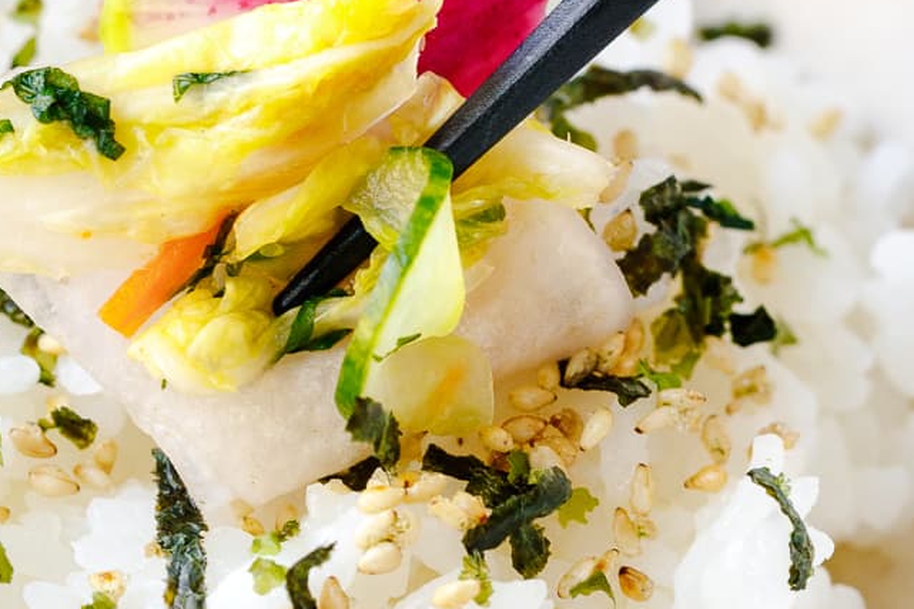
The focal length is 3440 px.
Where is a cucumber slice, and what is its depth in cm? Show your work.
Location: (405, 264)
Edge pixels: (350, 414), (427, 149)
Size in the image = √((427 - 350)² + (414 - 149)²) = 276 px
Physical size ≈ 1.8 cm
Distance = focal length · physical size / size in the image = 3440 · 1.8 / 276 = 22.4 cm
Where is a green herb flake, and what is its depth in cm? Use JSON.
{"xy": [183, 555], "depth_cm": 23.6}
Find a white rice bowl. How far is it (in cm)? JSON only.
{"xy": [83, 517], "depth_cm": 24.3}
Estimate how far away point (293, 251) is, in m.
0.232
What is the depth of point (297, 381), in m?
0.231
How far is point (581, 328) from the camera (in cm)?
23.7
